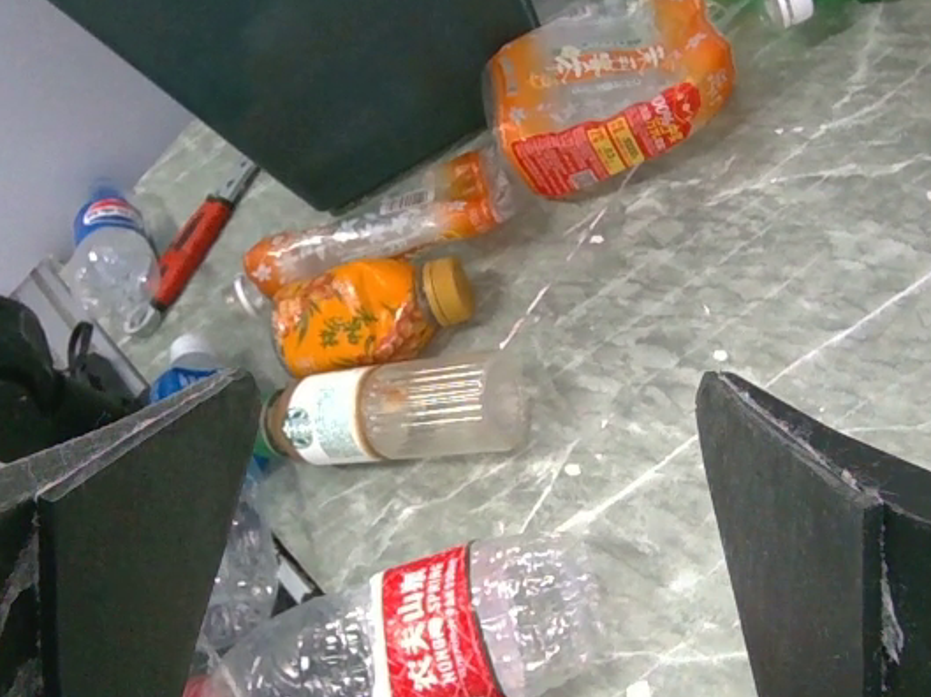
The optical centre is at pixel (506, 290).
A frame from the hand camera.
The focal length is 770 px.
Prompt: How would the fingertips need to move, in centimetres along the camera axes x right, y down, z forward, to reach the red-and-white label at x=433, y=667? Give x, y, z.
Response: -2.5, 13.8, 16.7

